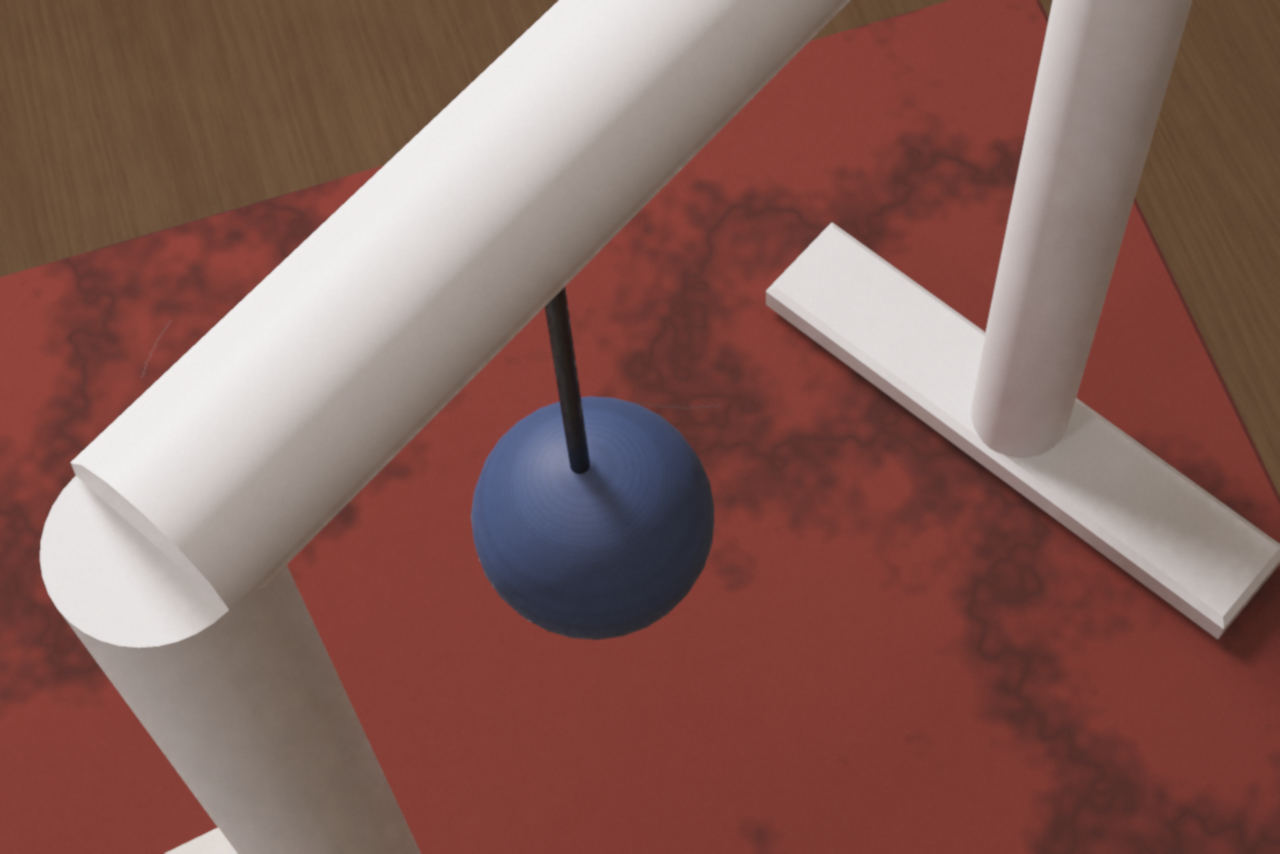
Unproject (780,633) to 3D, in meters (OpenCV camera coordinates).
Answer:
(0.039, 0.057, 0.646)

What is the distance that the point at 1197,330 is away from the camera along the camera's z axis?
682mm

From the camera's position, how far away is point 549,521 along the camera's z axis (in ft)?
1.287

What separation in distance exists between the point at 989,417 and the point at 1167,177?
1.093 meters

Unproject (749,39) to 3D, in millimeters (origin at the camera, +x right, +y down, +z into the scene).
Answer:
(14, -51, 308)

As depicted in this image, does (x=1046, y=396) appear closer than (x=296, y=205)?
Yes

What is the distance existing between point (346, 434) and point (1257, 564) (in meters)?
0.405

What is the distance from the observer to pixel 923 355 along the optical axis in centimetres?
66.5

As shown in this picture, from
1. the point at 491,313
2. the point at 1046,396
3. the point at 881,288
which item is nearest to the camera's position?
the point at 491,313

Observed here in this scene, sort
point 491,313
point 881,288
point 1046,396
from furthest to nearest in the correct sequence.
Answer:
point 881,288 → point 1046,396 → point 491,313

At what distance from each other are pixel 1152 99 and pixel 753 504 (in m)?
0.207

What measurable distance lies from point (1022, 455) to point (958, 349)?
38 millimetres

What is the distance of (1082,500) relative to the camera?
0.644 metres

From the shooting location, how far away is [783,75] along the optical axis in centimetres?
72.5

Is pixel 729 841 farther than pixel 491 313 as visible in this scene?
Yes

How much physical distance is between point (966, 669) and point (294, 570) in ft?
0.621

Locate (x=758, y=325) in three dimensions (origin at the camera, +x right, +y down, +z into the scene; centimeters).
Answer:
(3.5, -3.0, 68.8)

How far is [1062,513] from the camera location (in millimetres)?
647

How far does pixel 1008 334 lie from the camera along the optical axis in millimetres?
594

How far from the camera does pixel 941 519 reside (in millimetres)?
659

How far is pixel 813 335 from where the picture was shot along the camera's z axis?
2.222 ft

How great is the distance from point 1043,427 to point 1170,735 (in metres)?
0.089
